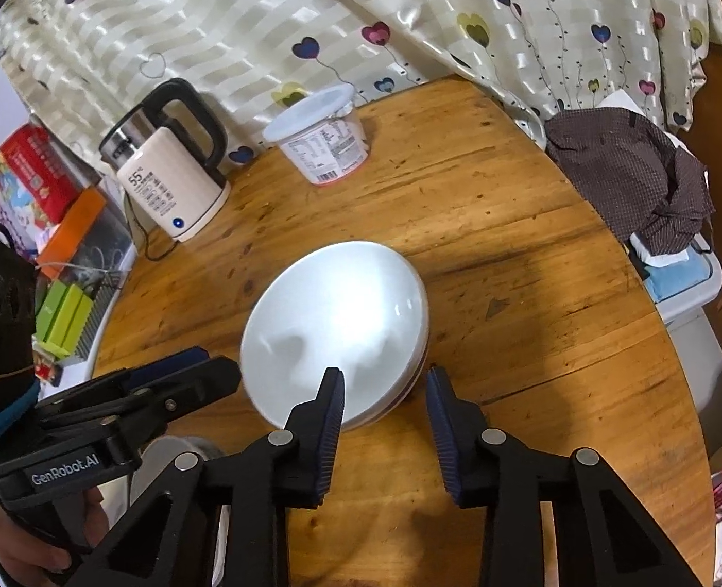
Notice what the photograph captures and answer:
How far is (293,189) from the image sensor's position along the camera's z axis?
1.301 feet

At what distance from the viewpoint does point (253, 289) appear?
0.312 m

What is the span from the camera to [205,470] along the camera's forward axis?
66 millimetres

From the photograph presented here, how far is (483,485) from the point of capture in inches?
2.41

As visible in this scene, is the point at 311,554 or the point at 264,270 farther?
the point at 264,270

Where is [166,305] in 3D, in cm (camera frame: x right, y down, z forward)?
(-27.9, 1.7, 39.2)

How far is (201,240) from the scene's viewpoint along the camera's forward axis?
17.60 inches

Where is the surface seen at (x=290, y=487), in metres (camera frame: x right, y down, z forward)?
(-0.017, 0.046, 0.064)

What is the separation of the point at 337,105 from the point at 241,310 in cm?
23.1

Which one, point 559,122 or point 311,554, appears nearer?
point 311,554

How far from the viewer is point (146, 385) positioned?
4.34 inches

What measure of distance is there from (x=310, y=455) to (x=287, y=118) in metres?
0.359

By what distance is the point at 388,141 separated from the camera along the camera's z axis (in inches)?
14.45

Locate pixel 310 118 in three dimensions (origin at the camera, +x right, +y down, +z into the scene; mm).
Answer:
(-54, -177, 284)

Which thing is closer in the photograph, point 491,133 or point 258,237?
point 491,133

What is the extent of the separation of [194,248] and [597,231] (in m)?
0.508

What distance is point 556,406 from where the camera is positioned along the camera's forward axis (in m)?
0.141

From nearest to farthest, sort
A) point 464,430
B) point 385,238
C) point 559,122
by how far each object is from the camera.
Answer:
point 464,430 → point 385,238 → point 559,122

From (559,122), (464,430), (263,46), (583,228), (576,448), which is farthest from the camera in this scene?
(559,122)

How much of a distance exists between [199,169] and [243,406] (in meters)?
0.393

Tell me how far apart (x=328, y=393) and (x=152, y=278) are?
0.522 meters

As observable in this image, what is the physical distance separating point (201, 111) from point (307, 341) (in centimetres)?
41.4

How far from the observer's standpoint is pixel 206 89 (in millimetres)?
410
